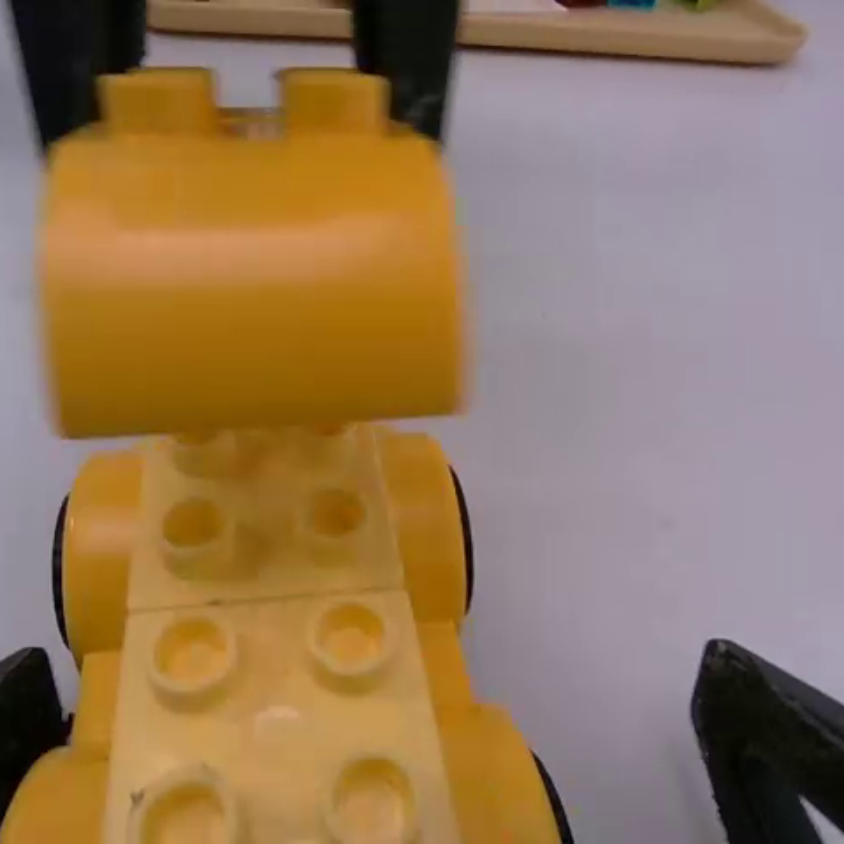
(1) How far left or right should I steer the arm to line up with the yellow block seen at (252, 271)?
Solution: left 9 millimetres
